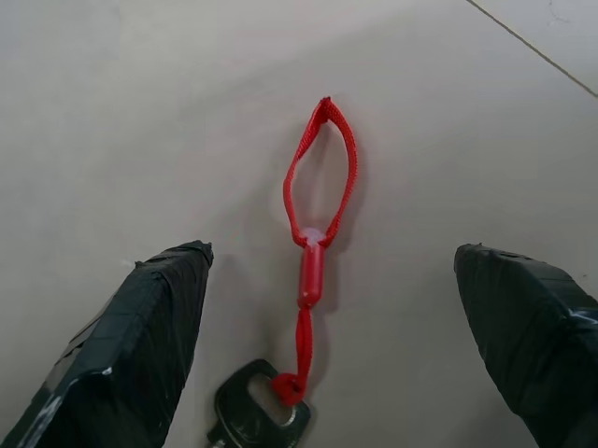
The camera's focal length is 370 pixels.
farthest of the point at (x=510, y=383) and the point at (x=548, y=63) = point at (x=548, y=63)
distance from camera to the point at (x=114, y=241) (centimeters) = 12.1
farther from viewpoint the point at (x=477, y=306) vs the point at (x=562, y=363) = point at (x=477, y=306)
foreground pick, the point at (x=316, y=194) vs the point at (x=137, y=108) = point at (x=316, y=194)
